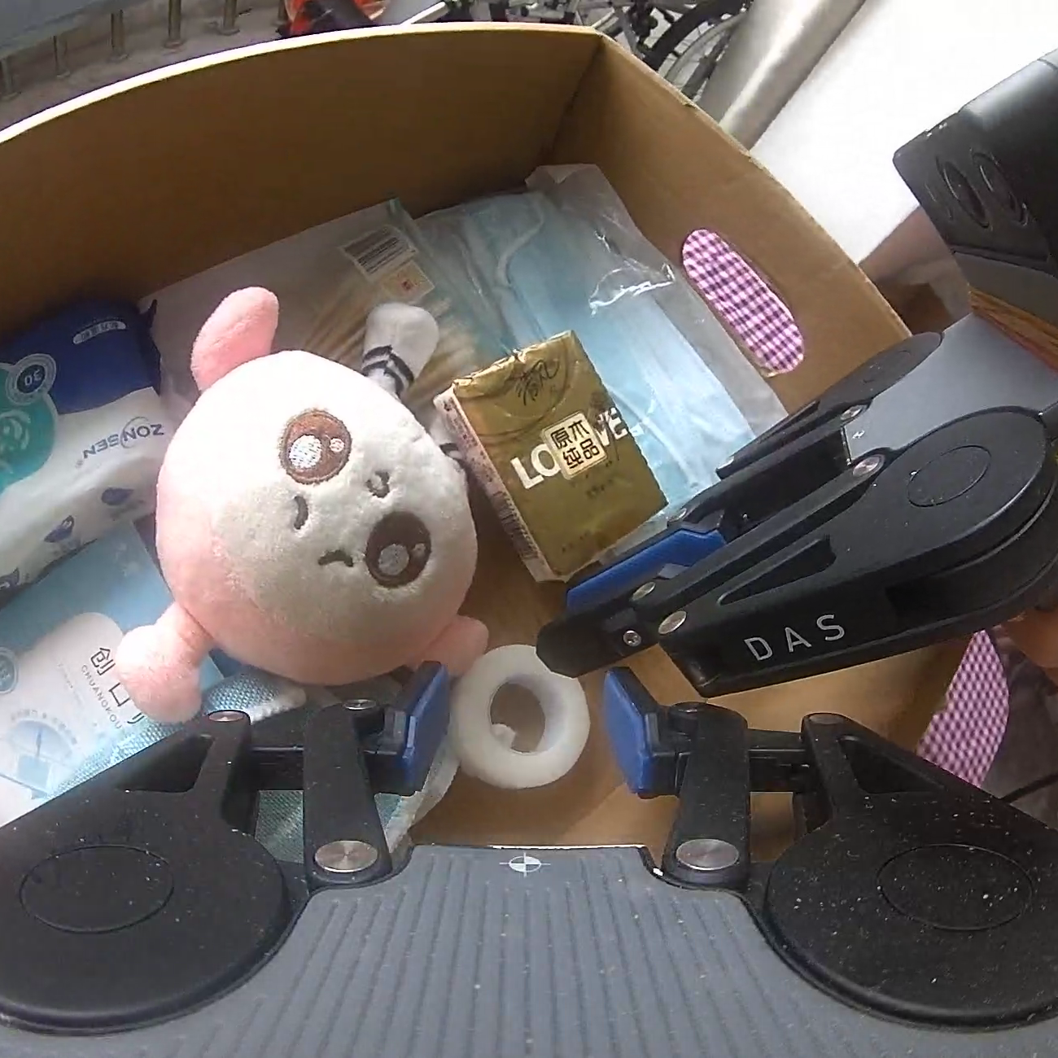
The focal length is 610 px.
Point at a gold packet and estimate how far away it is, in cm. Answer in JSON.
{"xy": [541, 435], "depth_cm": 19.4}
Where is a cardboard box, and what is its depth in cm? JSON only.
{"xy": [175, 170], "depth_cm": 15.2}
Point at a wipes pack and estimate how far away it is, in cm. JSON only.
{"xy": [35, 449], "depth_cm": 13.8}
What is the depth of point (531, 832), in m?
0.190
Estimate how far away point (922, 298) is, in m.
0.978
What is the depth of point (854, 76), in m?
0.608
